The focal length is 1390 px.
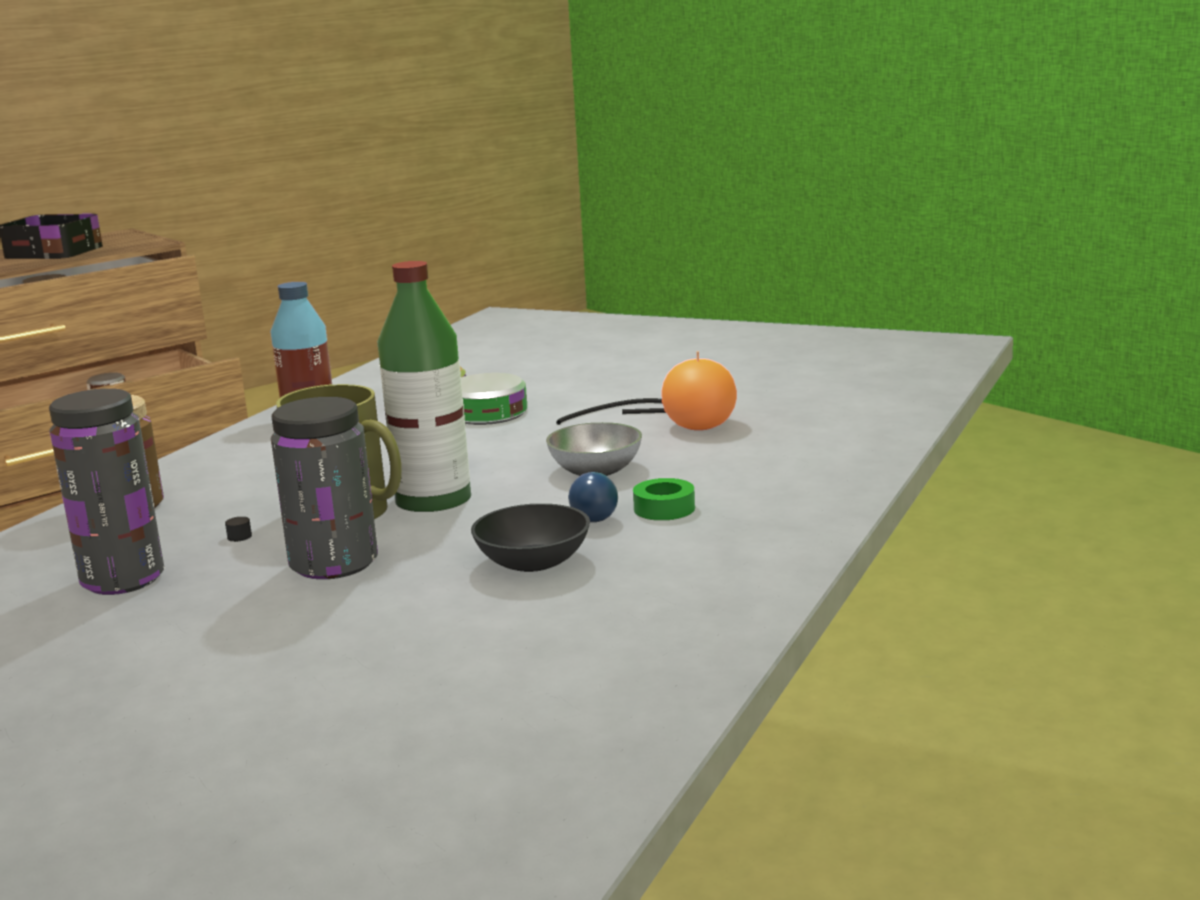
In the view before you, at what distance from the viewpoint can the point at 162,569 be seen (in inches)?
44.09

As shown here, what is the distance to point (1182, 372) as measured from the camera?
357.4 centimetres

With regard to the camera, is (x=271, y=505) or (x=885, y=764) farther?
(x=885, y=764)

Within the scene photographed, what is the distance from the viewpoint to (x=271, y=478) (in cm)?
133.8

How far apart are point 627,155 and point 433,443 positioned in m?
4.04

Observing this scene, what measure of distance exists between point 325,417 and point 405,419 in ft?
0.48

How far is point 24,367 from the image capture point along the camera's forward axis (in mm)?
2332

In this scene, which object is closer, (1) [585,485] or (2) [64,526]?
(1) [585,485]

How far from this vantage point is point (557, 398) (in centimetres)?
153.7

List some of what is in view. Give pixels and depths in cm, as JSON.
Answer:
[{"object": "bottle", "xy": [299, 342], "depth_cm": 143.8}, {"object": "ball", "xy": [594, 496], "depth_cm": 116.0}]

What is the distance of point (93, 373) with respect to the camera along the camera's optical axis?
2.54 m

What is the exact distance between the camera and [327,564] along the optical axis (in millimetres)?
1091

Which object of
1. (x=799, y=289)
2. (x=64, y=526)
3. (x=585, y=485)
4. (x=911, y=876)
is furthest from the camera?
(x=799, y=289)

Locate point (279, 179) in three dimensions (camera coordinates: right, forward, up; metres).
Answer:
(-1.060, 4.590, 0.895)

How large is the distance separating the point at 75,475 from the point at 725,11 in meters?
3.85

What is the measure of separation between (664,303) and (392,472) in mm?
4016

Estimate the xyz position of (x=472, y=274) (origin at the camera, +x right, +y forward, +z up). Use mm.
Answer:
(-473, 5150, 651)

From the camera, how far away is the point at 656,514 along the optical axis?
1179 mm
